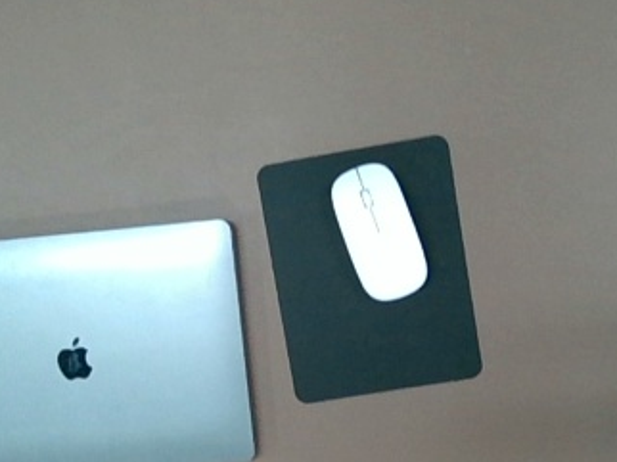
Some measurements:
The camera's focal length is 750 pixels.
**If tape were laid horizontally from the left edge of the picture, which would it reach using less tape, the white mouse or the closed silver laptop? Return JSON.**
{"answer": "the closed silver laptop"}

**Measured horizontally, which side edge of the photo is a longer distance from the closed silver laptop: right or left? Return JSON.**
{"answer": "right"}

